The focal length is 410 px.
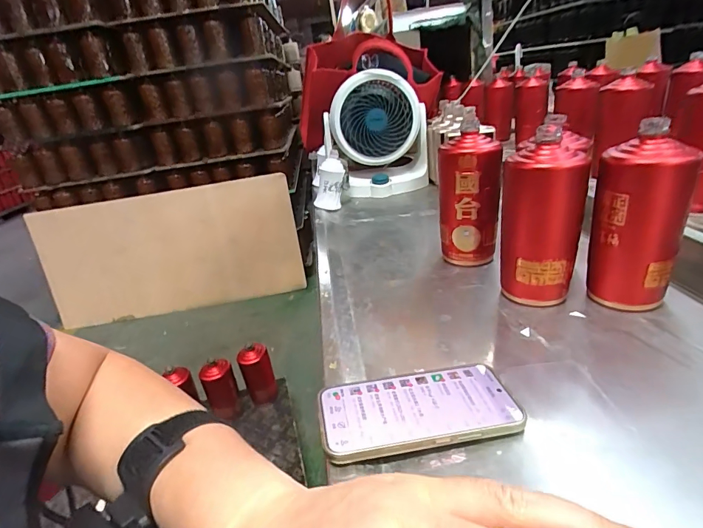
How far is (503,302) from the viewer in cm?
49.2

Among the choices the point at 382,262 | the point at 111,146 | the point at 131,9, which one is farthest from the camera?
the point at 111,146

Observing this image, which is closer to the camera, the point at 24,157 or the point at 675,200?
the point at 675,200

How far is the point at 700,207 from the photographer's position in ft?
1.934

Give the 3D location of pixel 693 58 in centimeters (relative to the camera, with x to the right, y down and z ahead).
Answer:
(74.8, -45.1, 90.2)

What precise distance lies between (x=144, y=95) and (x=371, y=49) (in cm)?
119.1

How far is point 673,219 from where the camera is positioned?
406mm

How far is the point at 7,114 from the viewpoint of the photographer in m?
1.704

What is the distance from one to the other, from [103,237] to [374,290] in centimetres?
163.4

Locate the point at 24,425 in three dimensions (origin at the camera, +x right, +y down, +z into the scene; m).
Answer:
(-0.173, 0.085, 0.218)

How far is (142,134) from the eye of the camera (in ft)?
5.607

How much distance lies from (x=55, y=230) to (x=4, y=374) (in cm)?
190.0

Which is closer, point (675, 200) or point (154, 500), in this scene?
point (154, 500)

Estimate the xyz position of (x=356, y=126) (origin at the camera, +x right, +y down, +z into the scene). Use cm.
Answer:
(1.1, -30.2, 90.9)

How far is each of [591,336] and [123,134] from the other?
5.992ft

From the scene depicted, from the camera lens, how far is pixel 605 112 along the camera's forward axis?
0.811m

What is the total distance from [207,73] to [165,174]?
0.457 metres

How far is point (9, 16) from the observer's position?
4.923 ft

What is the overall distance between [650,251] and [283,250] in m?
1.503

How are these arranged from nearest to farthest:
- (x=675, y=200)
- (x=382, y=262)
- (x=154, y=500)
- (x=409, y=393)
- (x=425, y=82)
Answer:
(x=154, y=500) → (x=409, y=393) → (x=675, y=200) → (x=382, y=262) → (x=425, y=82)

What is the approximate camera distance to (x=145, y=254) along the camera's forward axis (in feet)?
5.690

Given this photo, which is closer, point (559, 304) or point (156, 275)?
point (559, 304)

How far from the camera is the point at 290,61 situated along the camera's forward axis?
8.552 feet
